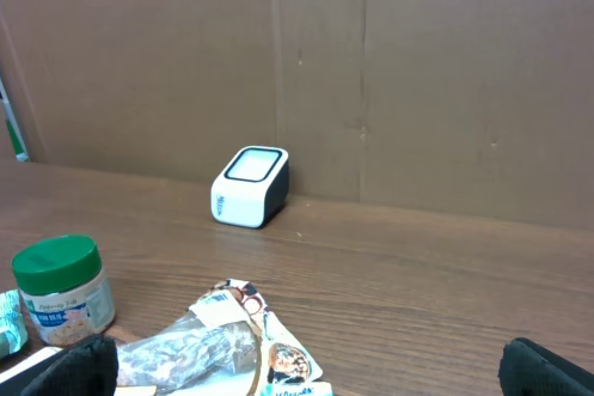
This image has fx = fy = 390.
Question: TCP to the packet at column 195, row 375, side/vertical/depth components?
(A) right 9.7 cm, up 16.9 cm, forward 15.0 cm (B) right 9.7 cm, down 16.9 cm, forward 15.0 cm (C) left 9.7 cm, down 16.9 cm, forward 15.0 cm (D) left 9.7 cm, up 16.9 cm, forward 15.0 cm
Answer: C

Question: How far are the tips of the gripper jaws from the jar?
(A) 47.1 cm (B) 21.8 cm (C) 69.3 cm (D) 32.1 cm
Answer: D

